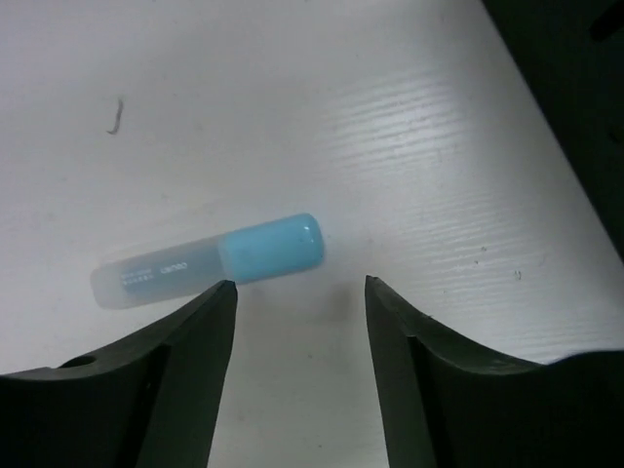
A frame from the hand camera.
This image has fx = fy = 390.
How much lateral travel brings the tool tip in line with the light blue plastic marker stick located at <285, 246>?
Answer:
0.3 inches to the left
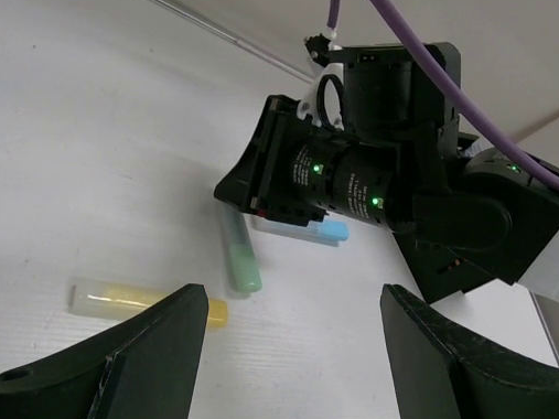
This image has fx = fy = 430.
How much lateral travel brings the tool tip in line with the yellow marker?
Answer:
5.8 inches to the left
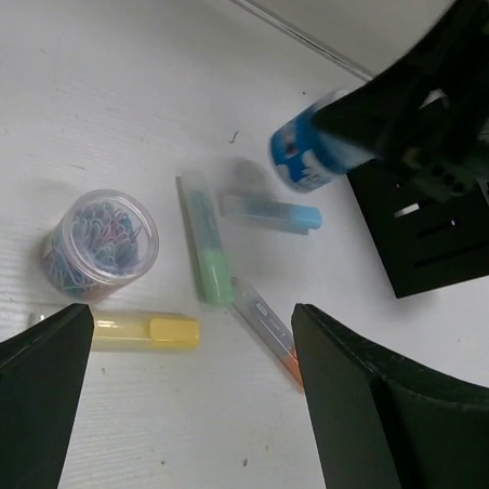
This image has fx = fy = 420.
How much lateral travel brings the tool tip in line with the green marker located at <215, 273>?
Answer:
0.5 inches to the right
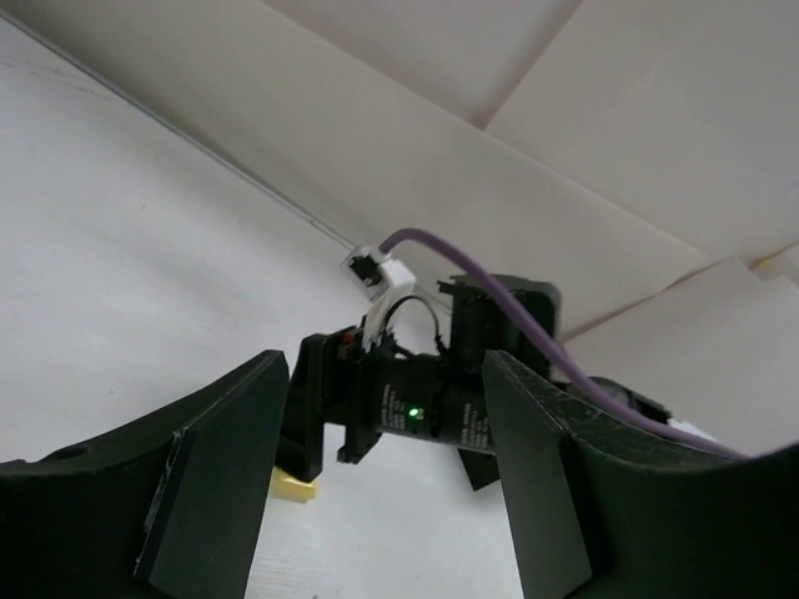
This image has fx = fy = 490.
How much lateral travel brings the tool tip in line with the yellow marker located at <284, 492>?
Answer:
3.8 inches to the left
